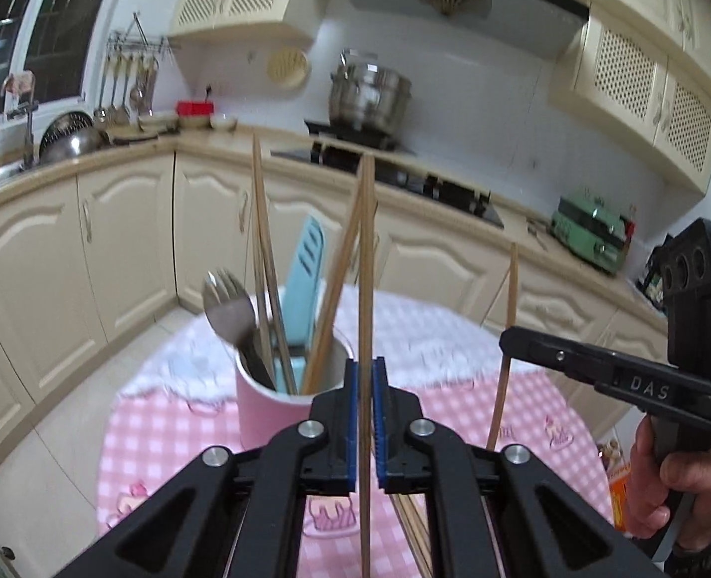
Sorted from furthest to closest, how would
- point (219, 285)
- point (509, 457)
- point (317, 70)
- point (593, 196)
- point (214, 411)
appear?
point (317, 70), point (593, 196), point (214, 411), point (219, 285), point (509, 457)

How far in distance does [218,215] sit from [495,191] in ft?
3.689

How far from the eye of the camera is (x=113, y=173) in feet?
2.320

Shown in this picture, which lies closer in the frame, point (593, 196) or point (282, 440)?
point (282, 440)

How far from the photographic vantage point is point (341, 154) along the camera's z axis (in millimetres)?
961

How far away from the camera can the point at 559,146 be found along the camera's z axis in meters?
0.997

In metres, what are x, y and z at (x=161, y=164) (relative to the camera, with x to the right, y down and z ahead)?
(-0.716, -0.458, 0.896)

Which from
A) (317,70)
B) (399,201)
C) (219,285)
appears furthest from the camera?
(317,70)

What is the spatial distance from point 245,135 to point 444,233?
1028 mm

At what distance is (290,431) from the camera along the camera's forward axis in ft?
0.255

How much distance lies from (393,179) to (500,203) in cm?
60.6

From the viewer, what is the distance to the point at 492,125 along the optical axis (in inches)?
41.91

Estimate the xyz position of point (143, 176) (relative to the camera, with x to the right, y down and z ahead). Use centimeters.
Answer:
(-74.7, -39.7, 84.0)

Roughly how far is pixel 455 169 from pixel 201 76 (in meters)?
1.525

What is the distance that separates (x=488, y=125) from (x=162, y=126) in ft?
4.913

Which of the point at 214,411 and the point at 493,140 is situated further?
the point at 493,140

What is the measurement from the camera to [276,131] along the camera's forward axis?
134.5 centimetres

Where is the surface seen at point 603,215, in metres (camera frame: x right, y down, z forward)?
(0.791, -0.238, 0.727)

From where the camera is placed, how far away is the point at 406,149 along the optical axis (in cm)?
123.6

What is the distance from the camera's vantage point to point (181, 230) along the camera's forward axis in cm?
108.6

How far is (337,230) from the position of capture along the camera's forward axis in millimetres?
883

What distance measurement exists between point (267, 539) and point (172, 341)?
32.1 cm

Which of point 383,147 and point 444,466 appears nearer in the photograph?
point 444,466
